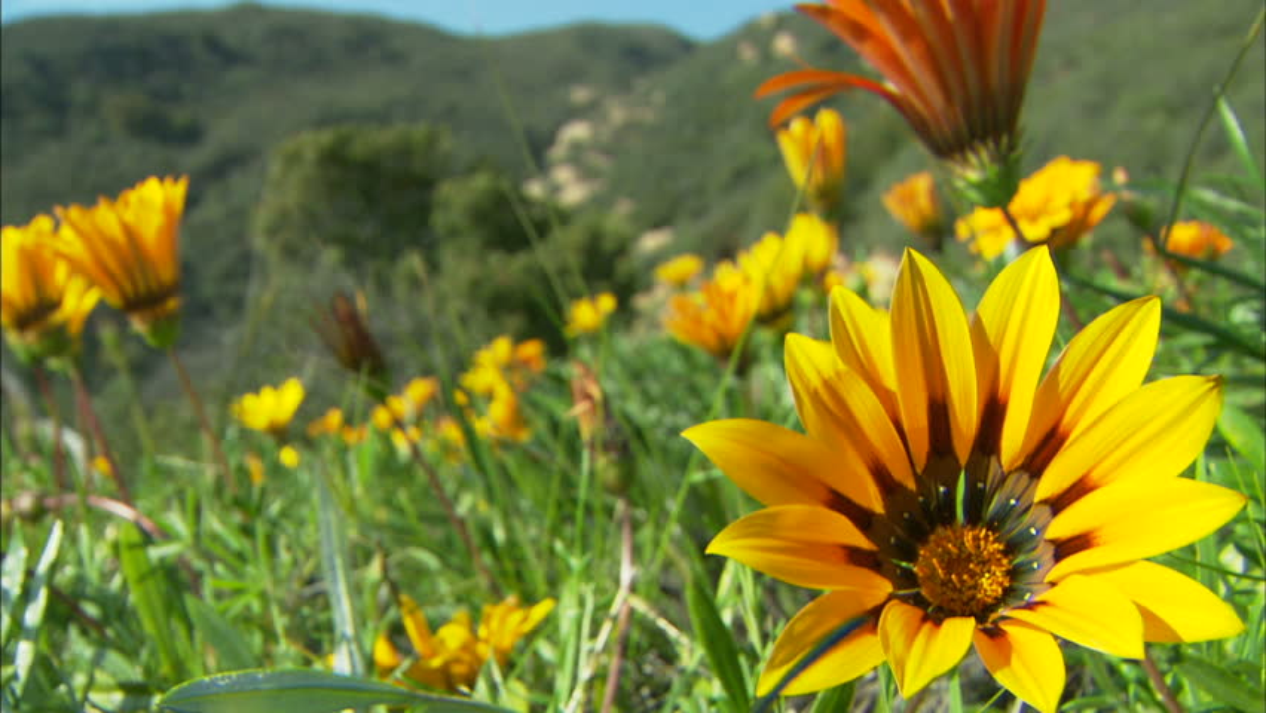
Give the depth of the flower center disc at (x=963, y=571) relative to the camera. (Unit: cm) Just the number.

20.5

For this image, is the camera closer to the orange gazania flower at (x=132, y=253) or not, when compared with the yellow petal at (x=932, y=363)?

No.

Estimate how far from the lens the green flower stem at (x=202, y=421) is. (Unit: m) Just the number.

0.428

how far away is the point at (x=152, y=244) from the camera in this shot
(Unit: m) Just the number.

0.399

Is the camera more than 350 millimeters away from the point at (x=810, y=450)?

No.

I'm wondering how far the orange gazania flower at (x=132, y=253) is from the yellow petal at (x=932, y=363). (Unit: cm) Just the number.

28.9

